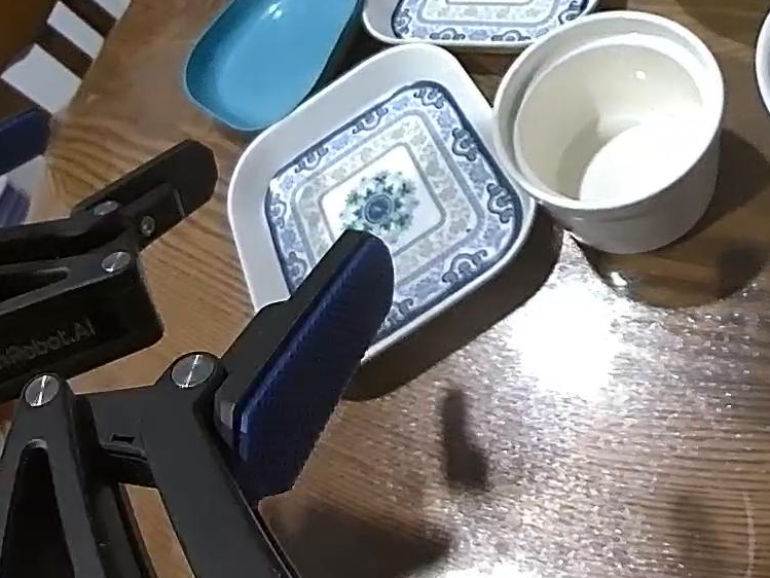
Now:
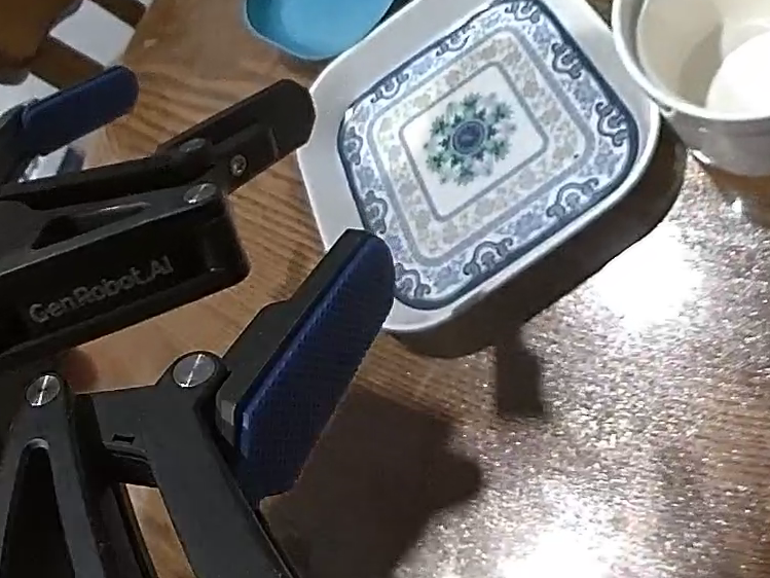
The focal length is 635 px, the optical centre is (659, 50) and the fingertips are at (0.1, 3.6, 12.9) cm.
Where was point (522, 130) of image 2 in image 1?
[424, 204]
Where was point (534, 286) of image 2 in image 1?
[429, 341]
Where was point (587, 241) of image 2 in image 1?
[475, 304]
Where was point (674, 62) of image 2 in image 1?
[552, 152]
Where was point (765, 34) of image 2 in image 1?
[636, 127]
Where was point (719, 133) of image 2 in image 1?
[581, 218]
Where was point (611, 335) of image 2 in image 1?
[494, 386]
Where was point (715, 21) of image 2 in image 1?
[592, 113]
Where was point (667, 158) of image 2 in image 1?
[545, 236]
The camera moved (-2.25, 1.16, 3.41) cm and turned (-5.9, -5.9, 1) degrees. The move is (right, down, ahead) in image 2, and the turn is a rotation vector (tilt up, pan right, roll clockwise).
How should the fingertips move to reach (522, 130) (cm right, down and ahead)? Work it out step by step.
In image 1: (424, 204)
Lens distortion: too large to triangulate
Depth by eye ≈ 25.4 cm
Right of the camera = (x - centre x) × depth / focal length = (522 - 659) × 25.4 / 635 = -5.5 cm
Down from the camera = (y - centre y) × depth / focal length = (130 - 50) × 25.4 / 635 = 3.2 cm
Offset = (right, down, depth) - fingertips = (-5.5, 3.2, 25.4) - (0.1, 3.6, 12.9) = (-5.6, -0.4, 12.5) cm
If I closed now, would that point be between the fingertips? no
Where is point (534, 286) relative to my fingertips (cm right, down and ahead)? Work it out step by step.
In image 1: (429, 341)
Lens distortion: too large to triangulate
Depth by eye ≈ 21.7 cm
Right of the camera ≈ -4.6 cm
Down from the camera ≈ 8.6 cm
Offset = (right, down, depth) - fingertips = (-4.6, 8.6, 21.7) - (0.1, 3.6, 12.9) = (-4.7, 5.0, 8.8) cm
If I closed now, would that point be between the fingertips? no
